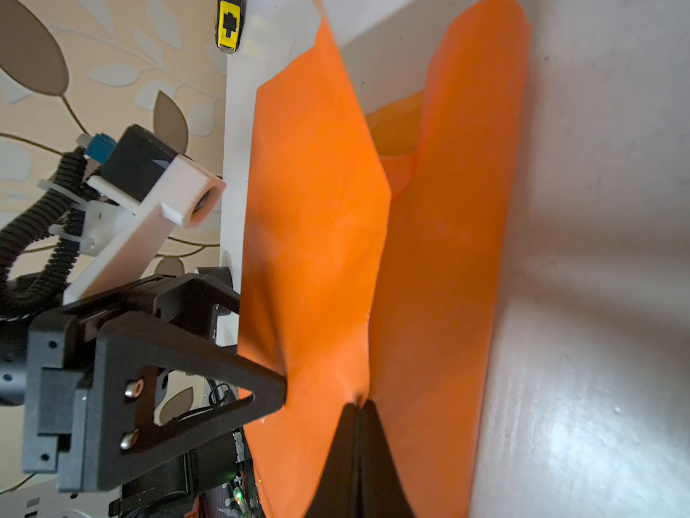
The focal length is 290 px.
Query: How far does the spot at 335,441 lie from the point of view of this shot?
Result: 8 cm
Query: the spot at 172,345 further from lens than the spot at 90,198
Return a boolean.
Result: false
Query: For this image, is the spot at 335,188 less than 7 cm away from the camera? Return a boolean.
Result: false
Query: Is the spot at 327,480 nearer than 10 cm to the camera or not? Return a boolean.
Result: true
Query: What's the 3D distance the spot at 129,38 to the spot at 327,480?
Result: 73 cm
